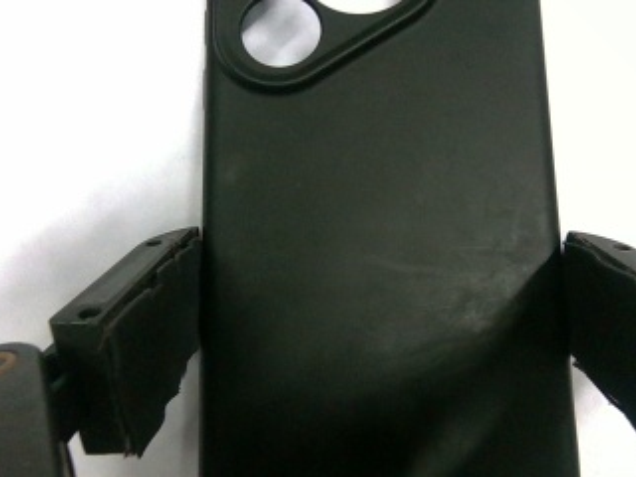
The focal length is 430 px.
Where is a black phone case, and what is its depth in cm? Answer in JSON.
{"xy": [384, 344], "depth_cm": 7.9}
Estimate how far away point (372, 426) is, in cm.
7.9
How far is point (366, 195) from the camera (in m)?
0.08
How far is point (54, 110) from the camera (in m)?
0.11
